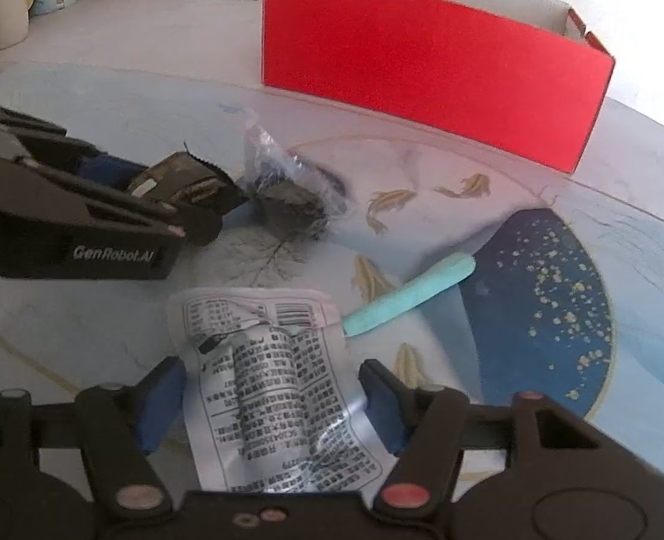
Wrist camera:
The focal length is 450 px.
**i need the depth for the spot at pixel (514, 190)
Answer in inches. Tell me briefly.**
12.2 inches or so.

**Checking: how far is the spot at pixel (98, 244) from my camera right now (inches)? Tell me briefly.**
Depth: 4.7 inches.

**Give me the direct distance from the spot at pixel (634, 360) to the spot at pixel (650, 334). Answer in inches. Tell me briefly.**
They're about 1.3 inches apart.

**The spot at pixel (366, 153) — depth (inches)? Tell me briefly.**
Around 12.4 inches.

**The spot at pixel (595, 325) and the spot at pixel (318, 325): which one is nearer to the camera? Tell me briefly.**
The spot at pixel (318, 325), it seems.

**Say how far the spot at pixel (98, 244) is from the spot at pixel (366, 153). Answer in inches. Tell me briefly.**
About 9.0 inches.

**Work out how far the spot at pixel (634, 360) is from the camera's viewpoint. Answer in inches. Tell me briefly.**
The camera is 8.4 inches from the spot at pixel (634, 360).

